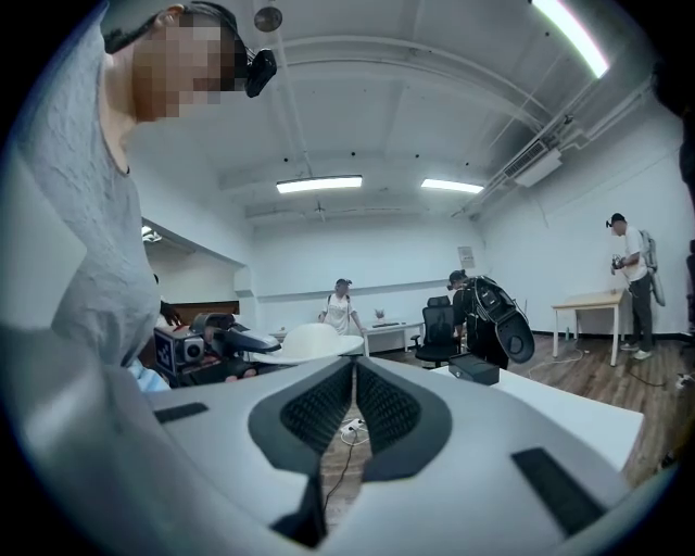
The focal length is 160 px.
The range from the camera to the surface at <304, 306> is 10.4 feet.
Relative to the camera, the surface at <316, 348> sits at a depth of 0.6 feet.
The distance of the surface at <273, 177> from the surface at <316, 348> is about 9.5 feet.
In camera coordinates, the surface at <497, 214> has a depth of 9.3 feet.
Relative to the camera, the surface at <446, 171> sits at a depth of 7.9 feet.
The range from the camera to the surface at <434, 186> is 6.9 feet.
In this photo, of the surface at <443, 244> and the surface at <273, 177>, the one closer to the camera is the surface at <273, 177>.
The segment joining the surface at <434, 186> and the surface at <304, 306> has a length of 10.1 feet.
